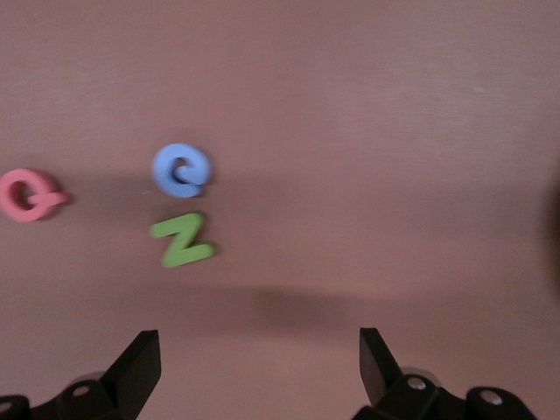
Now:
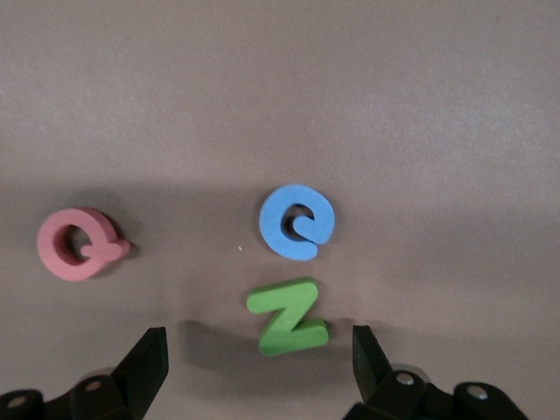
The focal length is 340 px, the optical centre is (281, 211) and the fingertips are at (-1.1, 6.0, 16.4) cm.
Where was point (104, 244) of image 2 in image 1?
[47, 194]
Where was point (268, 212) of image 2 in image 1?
[158, 164]
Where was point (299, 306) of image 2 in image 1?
[189, 230]
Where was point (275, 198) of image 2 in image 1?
[162, 154]
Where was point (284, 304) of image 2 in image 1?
[178, 229]
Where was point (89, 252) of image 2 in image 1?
[36, 200]
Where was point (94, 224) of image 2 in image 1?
[38, 179]
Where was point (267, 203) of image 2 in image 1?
[156, 158]
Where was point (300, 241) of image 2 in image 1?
[184, 183]
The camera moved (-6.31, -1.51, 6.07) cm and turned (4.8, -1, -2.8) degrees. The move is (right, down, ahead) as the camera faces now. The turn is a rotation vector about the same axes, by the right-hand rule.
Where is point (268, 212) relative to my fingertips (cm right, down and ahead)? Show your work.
Same point in image 1: (158, 164)
Lens distortion: small
Without the rotation = (158, 164) rotated by (-4.8, 1, 2.8) degrees = (167, 187)
Shift in x = 167 - 268 = -101 px
Pixels from centre = 167 - 281 = -114 px
Depth = (focal length * move right - pixels from centre * move ahead) / shift = (340 * (-6.31) - (-114) * 6.07) / (-101) = (-2145.4 - (-691.98)) / (-101) = -1453.42 / (-101) = 14.4 cm
Right of the camera = (x - centre x) * depth / focal length = (268 - 281) * 14.4 / 340 = -0.6 cm
Down from the camera = (y - centre y) * depth / focal length = (212 - 211) * 14.4 / 340 = 0.0 cm
Offset = (right, down, depth) - fingertips = (-0.6, 0.0, 14.4) - (-1.1, 6.0, 16.4) = (0.5, -6.0, -2.0) cm
Between the fingers? no
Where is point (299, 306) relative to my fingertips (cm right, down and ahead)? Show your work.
Same point in image 1: (189, 230)
Lens distortion: small
Without the rotation = (189, 230) rotated by (-4.8, 1, 2.8) degrees = (193, 254)
Shift in x = 193 - 299 = -106 px
Pixels from centre = 193 - 281 = -88 px
Depth = (focal length * move right - pixels from centre * move ahead) / shift = (340 * (-6.31) - (-88) * 6.07) / (-106) = (-2145.4 - (-534.16)) / (-106) = -1611.24 / (-106) = 15.2 cm
Right of the camera = (x - centre x) * depth / focal length = (299 - 281) * 15.2 / 340 = 0.8 cm
Down from the camera = (y - centre y) * depth / focal length = (306 - 211) * 15.2 / 340 = 4.2 cm
Offset = (right, down, depth) - fingertips = (0.8, 4.2, 15.2) - (-1.1, 6.0, 16.4) = (1.9, -1.8, -1.2) cm
Between the fingers? maybe
